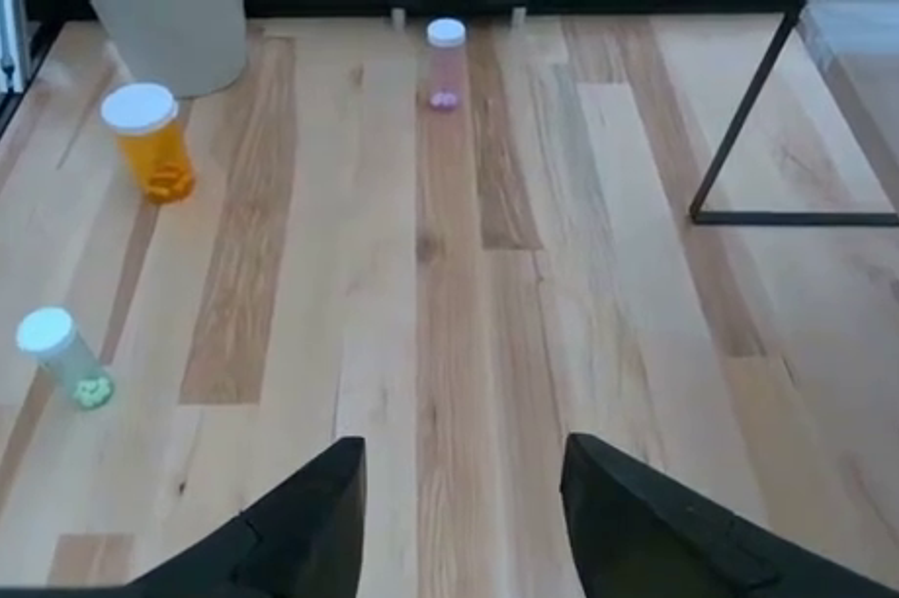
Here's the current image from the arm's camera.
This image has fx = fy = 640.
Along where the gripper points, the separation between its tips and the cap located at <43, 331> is 7.6 in.
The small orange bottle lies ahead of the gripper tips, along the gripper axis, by 13.0 in.
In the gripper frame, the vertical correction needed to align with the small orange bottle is 2.5 in up.
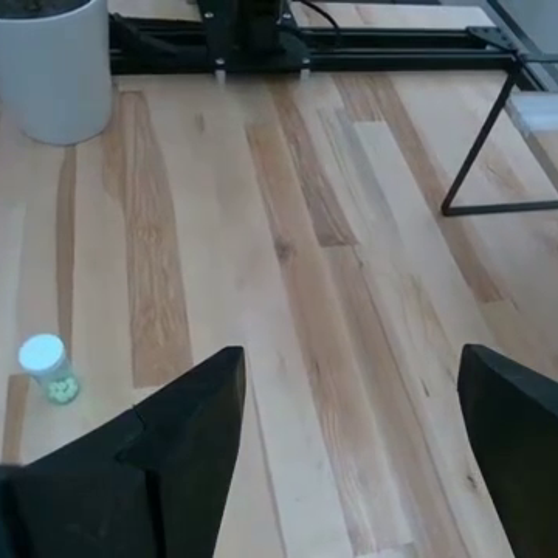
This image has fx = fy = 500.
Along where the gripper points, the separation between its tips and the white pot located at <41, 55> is 14.4 in.
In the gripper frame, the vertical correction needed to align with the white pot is 3.4 in up.
